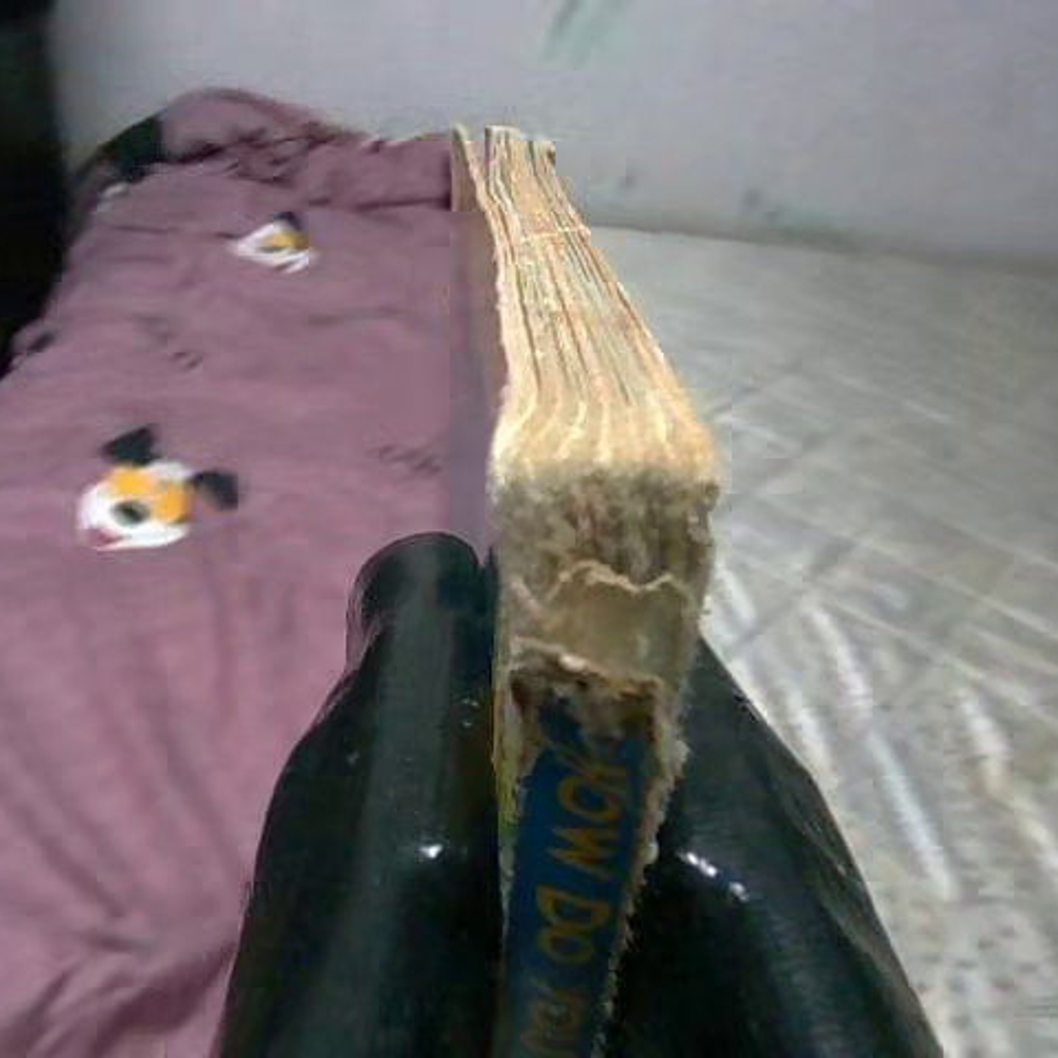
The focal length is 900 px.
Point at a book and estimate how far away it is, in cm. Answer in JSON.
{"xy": [605, 479], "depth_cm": 5.6}
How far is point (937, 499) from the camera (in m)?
0.797
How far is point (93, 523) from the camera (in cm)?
63.3
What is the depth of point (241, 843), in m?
0.432
